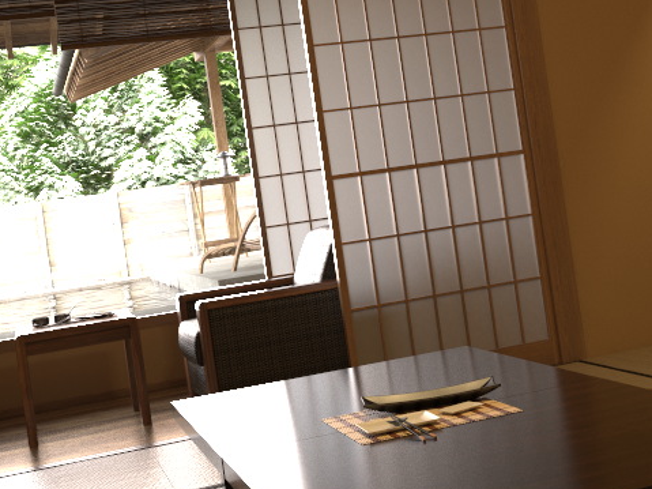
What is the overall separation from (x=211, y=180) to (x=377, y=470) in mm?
8308

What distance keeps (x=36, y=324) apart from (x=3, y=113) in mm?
12665

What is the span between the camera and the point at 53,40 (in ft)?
26.7

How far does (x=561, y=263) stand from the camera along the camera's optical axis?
18.3 ft

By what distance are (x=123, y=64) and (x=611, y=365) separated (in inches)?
245

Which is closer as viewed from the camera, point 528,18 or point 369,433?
point 369,433

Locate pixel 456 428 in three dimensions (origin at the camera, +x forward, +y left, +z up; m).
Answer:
(2.78, -0.30, -0.42)

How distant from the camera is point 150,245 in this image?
1286cm

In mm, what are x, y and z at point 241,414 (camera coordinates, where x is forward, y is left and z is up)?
(3417, 230, -469)

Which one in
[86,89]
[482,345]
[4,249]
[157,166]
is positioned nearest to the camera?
[482,345]

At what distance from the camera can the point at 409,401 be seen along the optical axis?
3.04 meters

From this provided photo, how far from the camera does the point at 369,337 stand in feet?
26.7

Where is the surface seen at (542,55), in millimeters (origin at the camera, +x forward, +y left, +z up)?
(5535, -1009, 882)

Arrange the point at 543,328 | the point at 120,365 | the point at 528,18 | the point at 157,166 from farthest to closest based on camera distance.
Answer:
1. the point at 157,166
2. the point at 543,328
3. the point at 120,365
4. the point at 528,18

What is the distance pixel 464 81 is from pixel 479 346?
1999 mm

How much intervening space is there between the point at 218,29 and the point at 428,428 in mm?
4517

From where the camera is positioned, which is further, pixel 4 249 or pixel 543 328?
pixel 4 249

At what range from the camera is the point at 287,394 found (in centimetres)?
365

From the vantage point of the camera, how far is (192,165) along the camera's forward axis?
18.4 metres

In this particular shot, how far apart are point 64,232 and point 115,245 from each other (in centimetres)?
52

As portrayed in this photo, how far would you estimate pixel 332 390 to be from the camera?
3.59 m

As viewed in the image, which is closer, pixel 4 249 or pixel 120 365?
pixel 120 365

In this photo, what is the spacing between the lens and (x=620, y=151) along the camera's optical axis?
5.64m
